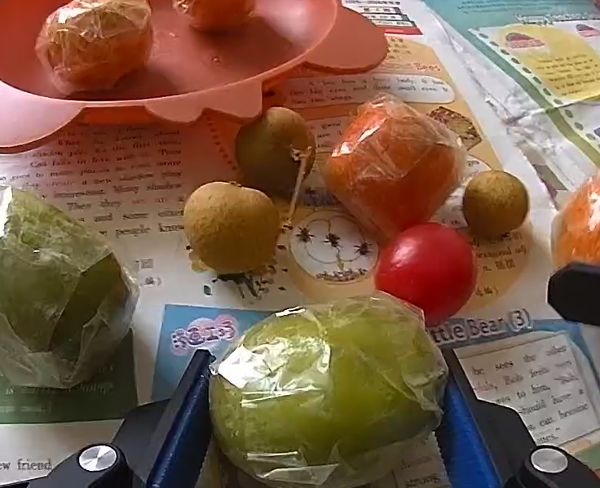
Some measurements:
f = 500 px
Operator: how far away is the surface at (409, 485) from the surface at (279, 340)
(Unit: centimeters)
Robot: My estimate is 6cm.
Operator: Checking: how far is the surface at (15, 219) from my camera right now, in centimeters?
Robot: I'd say 10cm.
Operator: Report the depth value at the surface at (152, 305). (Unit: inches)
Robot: 5in or so.
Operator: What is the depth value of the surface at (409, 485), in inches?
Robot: Close to 5in.
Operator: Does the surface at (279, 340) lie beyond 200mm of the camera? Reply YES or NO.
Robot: NO
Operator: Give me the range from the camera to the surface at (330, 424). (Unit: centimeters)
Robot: Estimated at 9cm.
